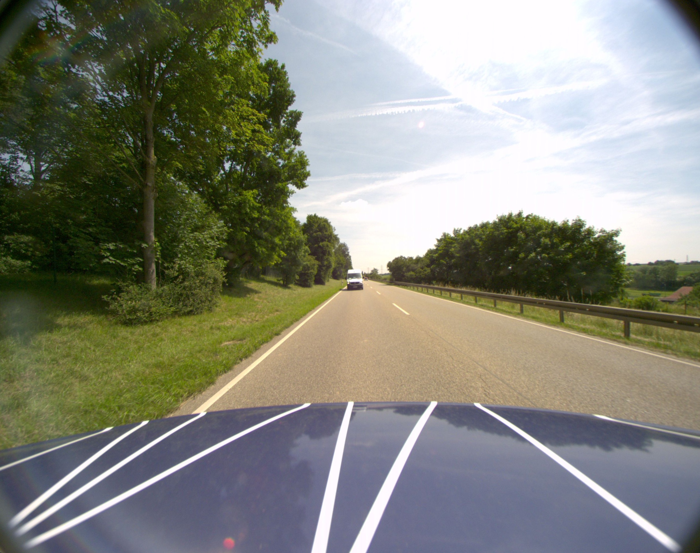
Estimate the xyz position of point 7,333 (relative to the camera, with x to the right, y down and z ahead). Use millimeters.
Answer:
(-8296, 1302, 5933)

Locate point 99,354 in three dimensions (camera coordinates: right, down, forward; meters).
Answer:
(-6.07, 1.81, 5.93)

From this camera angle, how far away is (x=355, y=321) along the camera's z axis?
9238 millimetres

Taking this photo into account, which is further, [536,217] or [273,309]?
[536,217]

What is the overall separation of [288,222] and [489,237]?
72.2ft

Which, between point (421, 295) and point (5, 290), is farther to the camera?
point (421, 295)

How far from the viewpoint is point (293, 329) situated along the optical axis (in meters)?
8.26

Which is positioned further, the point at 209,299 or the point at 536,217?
the point at 536,217

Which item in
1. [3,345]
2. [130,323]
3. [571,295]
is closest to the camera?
[3,345]

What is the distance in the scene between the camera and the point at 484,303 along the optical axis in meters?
15.8

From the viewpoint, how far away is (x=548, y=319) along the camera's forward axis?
31.7ft

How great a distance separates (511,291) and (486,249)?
5933 millimetres

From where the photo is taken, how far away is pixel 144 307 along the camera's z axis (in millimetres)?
8237

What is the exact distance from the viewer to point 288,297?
20.7 metres

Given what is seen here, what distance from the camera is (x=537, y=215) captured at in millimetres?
25964

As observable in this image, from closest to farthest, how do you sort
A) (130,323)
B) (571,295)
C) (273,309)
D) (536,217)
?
1. (130,323)
2. (273,309)
3. (571,295)
4. (536,217)

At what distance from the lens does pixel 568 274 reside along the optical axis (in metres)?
19.5

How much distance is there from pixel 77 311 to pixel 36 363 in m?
4.32

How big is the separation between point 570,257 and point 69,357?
2726cm

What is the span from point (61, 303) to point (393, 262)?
42337 mm

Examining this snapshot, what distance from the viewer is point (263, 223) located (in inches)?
693

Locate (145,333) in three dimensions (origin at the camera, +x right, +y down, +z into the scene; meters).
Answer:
(-6.40, 1.68, 7.65)

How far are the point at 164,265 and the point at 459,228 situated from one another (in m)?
42.2
